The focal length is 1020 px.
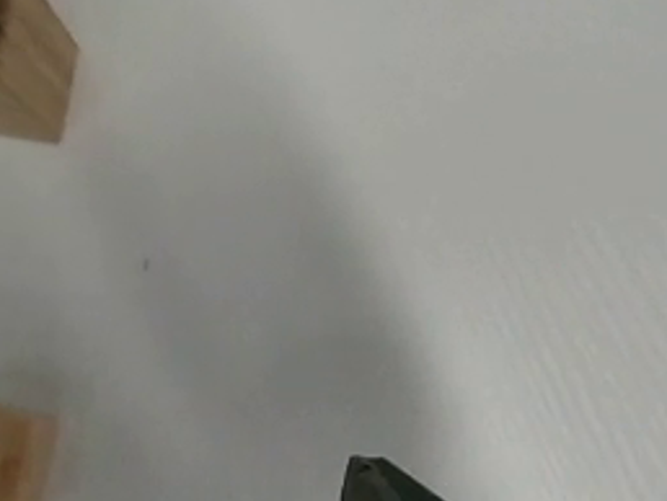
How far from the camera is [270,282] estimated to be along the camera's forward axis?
282mm

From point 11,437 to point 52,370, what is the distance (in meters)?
0.034

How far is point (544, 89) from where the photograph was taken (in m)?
0.291

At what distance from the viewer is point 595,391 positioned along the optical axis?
0.915 feet

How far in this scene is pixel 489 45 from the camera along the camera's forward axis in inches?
11.51

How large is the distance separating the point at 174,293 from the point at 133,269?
0.53 inches

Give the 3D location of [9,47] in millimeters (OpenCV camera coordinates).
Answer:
(-76, -48, 233)

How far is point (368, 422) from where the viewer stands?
0.907ft

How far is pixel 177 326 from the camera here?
28.0cm

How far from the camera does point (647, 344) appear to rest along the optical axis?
28.1cm

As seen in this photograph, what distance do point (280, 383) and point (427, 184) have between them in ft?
0.221

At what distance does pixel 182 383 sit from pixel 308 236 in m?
0.053

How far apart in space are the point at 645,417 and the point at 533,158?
0.074 meters

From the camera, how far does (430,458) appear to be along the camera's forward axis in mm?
275

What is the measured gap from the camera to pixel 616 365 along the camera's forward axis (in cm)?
28.0

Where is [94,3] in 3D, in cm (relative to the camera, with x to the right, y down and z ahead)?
(-6.9, -7.1, 29.3)

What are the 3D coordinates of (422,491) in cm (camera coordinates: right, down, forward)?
(1.0, 2.9, 12.3)

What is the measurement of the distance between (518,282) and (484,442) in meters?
0.044
